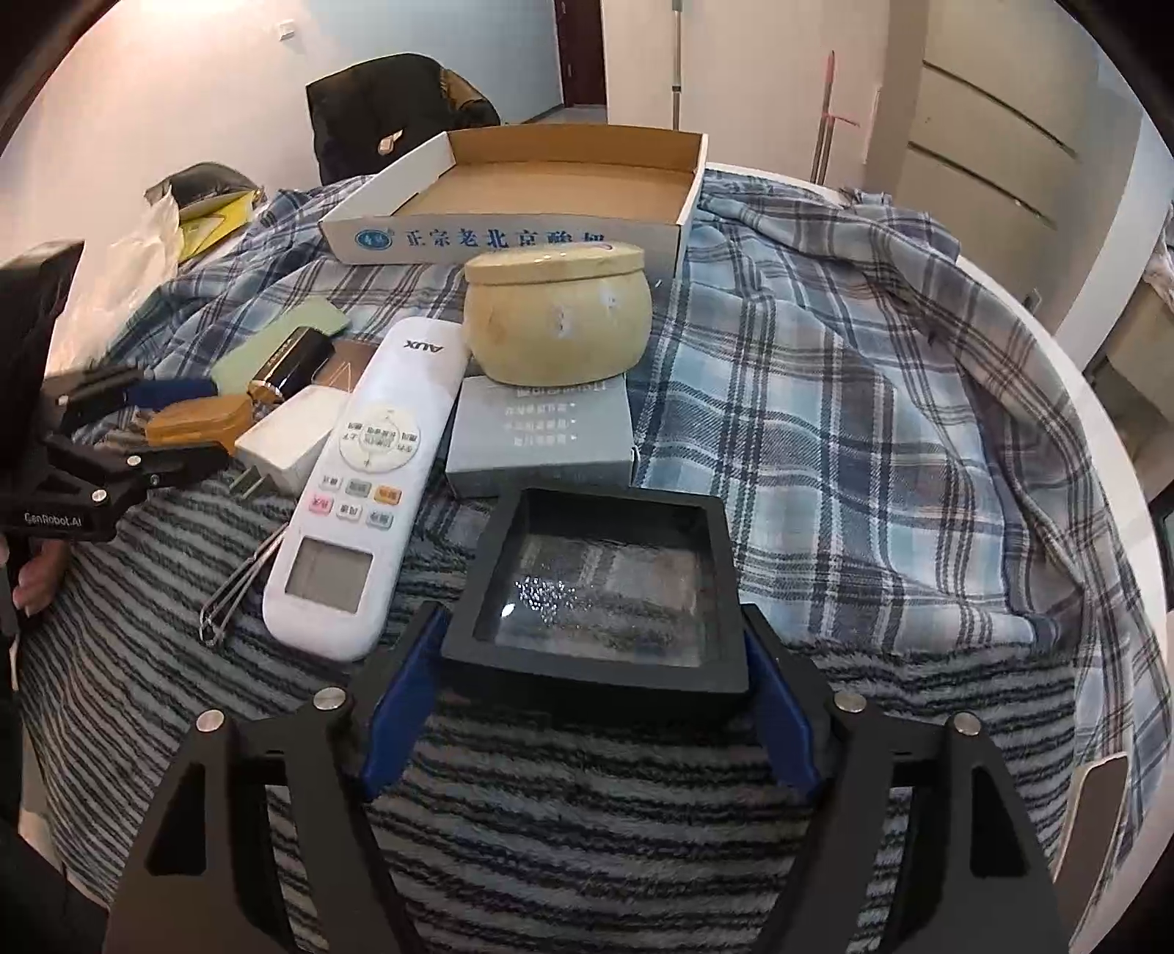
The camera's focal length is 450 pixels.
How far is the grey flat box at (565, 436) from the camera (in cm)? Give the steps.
True span: about 6.4 cm
Endpoints: (447, 437), (631, 436)
Span in the image = sqrt((631 - 447)^2 + (437 - 436)^2) = 184 px
Depth = focal length * true span / span in the image = 450 * 6.4 / 184 = 15.7 cm
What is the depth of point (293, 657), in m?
0.11
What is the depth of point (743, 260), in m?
0.23
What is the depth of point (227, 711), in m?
0.09
